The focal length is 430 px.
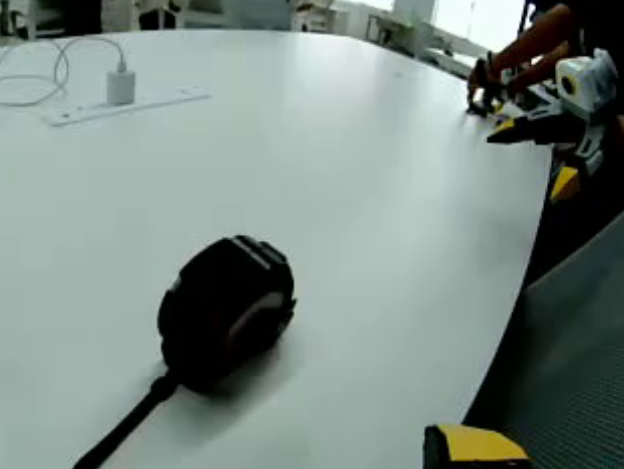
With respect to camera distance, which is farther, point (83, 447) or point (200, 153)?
point (200, 153)

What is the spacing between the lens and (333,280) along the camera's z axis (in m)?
0.382

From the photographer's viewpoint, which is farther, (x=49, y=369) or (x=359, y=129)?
(x=359, y=129)

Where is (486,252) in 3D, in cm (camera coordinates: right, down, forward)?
(22.1, 2.3, 50.6)

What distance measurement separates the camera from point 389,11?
5390mm

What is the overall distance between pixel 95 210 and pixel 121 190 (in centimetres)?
4.7

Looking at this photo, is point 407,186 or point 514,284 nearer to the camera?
point 514,284

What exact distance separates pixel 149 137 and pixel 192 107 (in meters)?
0.150

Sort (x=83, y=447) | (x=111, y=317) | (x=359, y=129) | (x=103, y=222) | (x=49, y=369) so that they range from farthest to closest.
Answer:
(x=359, y=129) → (x=103, y=222) → (x=111, y=317) → (x=49, y=369) → (x=83, y=447)

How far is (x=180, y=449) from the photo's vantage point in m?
0.216

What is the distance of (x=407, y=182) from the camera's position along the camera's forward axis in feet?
2.007

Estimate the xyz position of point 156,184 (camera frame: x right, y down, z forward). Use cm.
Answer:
(-16.6, -5.4, 43.4)

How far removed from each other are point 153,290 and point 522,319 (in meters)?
0.395

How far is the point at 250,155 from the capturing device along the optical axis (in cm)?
54.8

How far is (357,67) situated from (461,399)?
120.4cm

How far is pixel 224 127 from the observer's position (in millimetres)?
609

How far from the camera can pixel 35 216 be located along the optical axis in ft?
1.106

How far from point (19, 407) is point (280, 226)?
0.294 m

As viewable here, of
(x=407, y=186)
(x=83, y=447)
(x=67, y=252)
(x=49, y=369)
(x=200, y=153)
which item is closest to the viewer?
(x=83, y=447)

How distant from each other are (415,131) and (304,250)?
538 mm

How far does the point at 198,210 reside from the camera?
415 mm

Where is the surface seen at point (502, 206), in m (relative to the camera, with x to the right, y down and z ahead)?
(0.314, -0.042, 0.648)

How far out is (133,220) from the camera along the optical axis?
1.231ft
